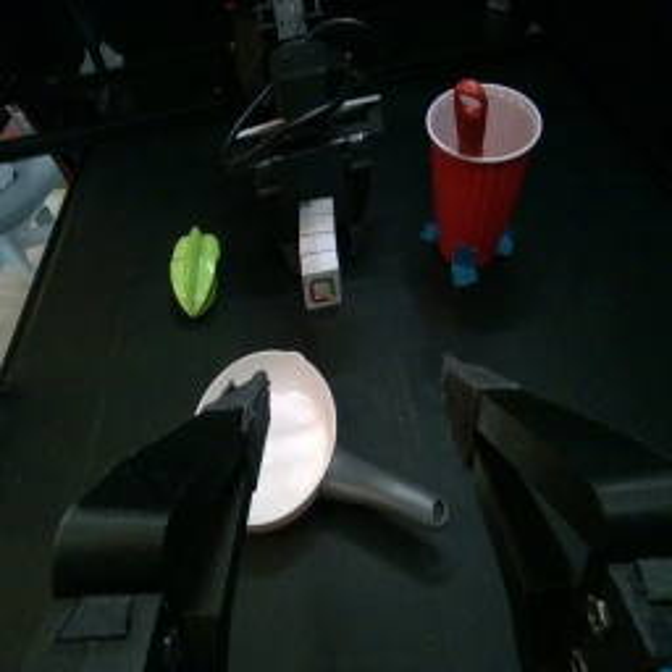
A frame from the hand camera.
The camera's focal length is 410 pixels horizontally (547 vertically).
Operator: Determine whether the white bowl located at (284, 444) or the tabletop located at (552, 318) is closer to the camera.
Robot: The white bowl sits closer.
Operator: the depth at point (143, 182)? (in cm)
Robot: Maybe 56.2 centimeters.
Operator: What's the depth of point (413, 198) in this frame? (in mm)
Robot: 494 millimeters, roughly.
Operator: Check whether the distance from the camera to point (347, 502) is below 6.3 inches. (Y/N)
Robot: N.
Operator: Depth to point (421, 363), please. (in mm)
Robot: I'd estimate 362 millimeters.
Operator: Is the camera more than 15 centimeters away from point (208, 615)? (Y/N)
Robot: N.
